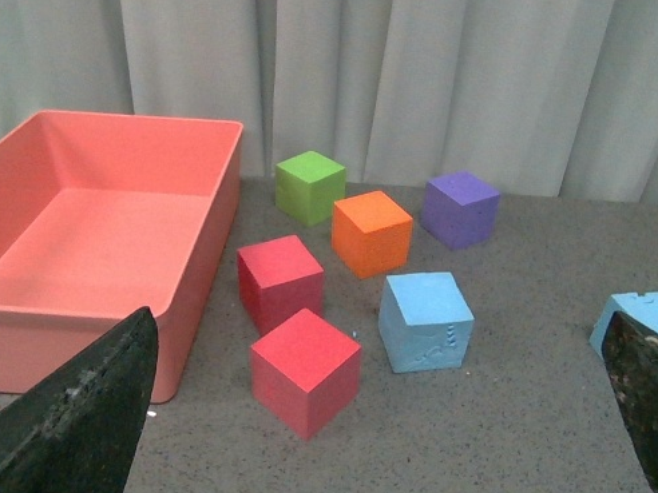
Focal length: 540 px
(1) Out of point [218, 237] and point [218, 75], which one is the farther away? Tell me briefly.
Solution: Point [218, 75] is farther.
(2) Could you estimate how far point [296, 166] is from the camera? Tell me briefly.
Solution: Roughly 62.7 centimeters.
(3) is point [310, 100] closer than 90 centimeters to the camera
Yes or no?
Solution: Yes.
